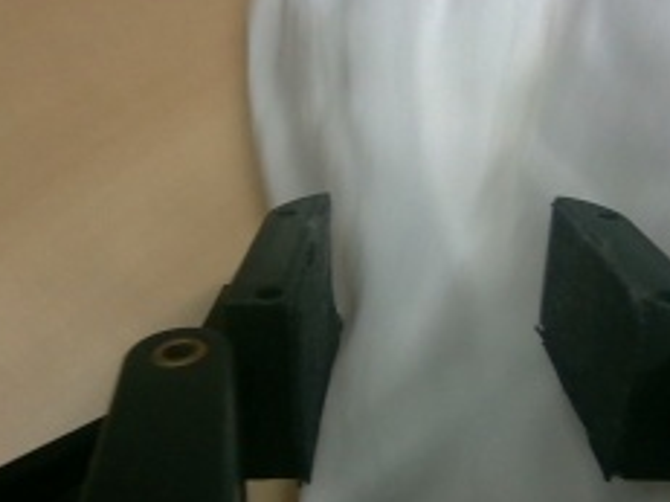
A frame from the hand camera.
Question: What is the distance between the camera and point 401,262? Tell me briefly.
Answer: 11.8 cm, roughly.

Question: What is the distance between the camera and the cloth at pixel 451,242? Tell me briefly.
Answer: Somewhere near 11.9 cm.

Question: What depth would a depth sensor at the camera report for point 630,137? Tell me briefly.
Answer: Maybe 13.6 cm.

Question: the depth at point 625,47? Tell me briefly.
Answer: I'd say 14.5 cm.

